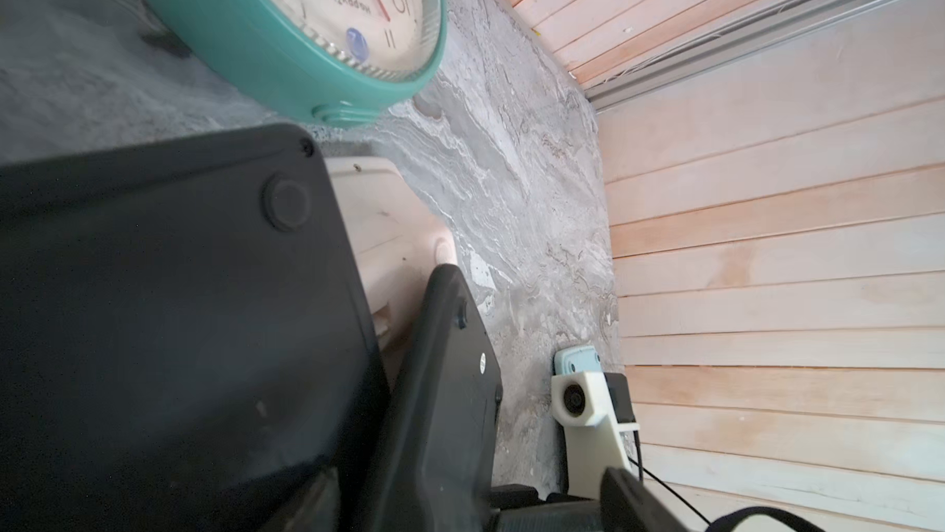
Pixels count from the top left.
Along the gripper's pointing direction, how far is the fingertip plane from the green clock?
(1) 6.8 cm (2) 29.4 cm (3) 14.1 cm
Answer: (1)
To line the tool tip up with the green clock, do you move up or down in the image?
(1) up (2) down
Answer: (1)
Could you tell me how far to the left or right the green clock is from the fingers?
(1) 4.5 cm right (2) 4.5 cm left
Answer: (2)
